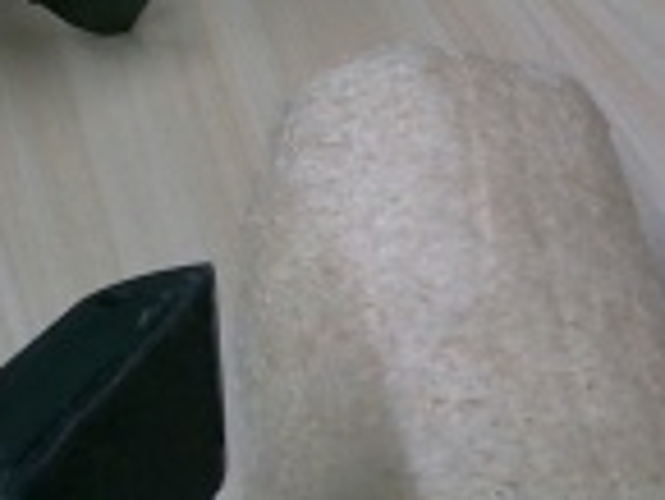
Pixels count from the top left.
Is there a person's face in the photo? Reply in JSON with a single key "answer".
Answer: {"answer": "no"}
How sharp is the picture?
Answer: Blurry and low resolution
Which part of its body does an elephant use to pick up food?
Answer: Its trunk
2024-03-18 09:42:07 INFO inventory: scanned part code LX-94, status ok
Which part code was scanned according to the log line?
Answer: LX-94
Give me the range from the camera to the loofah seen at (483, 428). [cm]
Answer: That's 10.9 cm.
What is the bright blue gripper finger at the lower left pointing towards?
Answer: The gripper finger at the lower left is not bright blue but very dark, nearly black.
